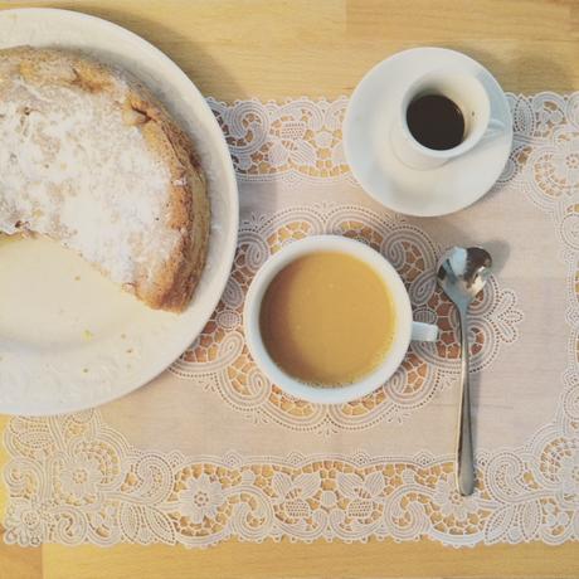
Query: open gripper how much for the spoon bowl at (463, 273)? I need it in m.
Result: My estimate is 0.030 m.
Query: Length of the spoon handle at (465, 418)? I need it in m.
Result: Roughly 0.109 m.
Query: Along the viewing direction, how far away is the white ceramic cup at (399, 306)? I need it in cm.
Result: About 50.8 cm from the camera.
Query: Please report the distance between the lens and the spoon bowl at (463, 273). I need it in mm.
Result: Approximately 534 mm.
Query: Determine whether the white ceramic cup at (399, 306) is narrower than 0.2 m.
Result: yes
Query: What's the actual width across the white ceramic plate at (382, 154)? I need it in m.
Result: Best guess: 0.098 m.
